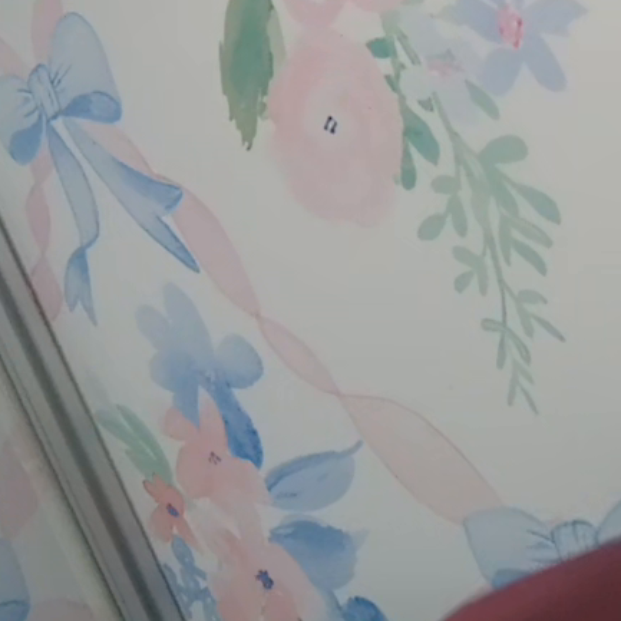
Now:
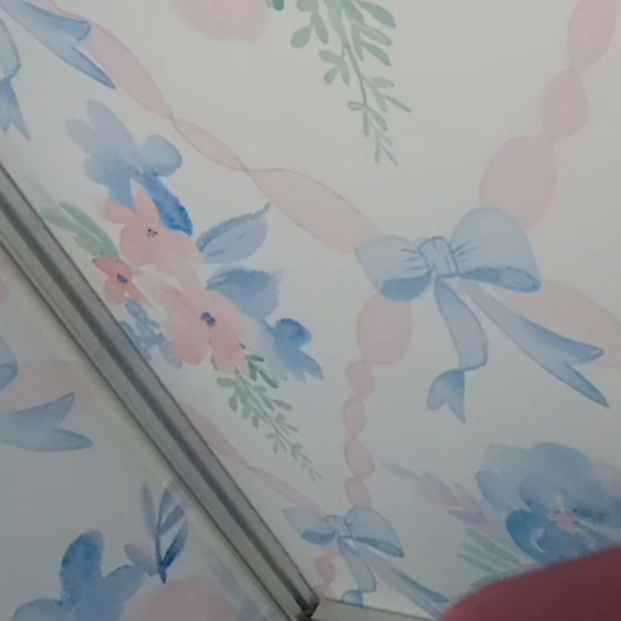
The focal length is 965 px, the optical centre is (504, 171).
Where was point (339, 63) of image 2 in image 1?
[476, 266]
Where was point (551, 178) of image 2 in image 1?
out of view
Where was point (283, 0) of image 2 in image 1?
[415, 177]
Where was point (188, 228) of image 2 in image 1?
[258, 459]
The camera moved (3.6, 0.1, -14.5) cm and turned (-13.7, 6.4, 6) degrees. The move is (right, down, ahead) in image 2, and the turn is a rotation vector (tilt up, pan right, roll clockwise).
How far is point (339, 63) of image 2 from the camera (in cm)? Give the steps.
In image 1: (476, 266)
Lens distortion: small, but non-square pixels can throw off triangulation
Estimated depth ≈ 57.0 cm
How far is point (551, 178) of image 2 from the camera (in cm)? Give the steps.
In image 1: out of view, so can't triangulate
Estimated depth ≈ 54.4 cm
